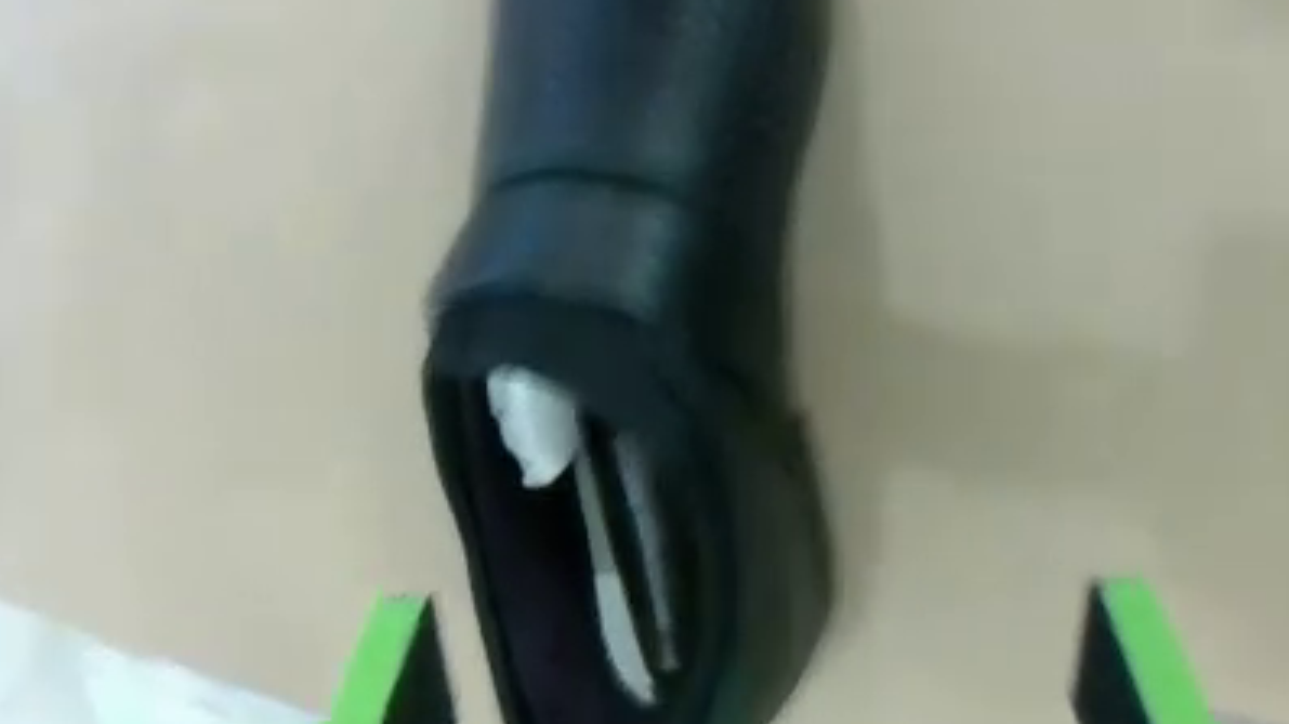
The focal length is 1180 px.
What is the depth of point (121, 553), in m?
0.431
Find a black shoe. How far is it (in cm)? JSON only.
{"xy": [621, 34], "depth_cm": 24.3}
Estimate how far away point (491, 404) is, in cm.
25.1
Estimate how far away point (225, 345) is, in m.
0.382
